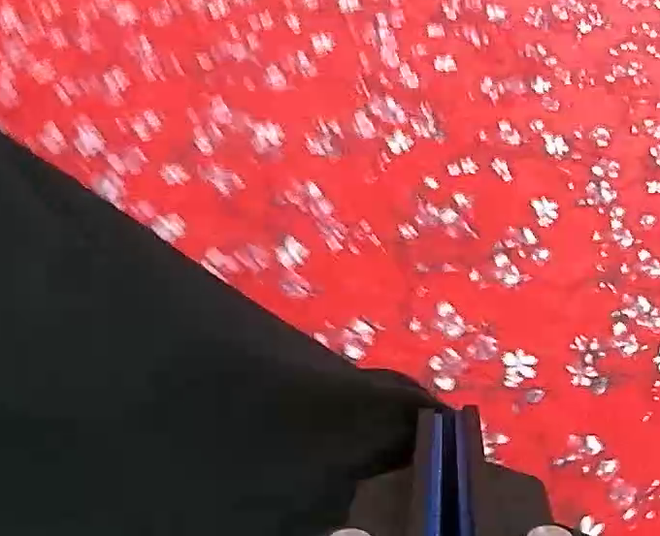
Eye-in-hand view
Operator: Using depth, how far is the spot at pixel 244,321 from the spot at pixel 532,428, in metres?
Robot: 0.085m
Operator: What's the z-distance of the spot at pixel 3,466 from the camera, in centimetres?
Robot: 13.6cm
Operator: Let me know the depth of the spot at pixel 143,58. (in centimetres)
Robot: 24.9cm
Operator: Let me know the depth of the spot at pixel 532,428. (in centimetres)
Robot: 15.8cm
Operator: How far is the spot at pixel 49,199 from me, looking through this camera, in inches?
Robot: 7.1in
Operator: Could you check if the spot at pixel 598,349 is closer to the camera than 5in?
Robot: no
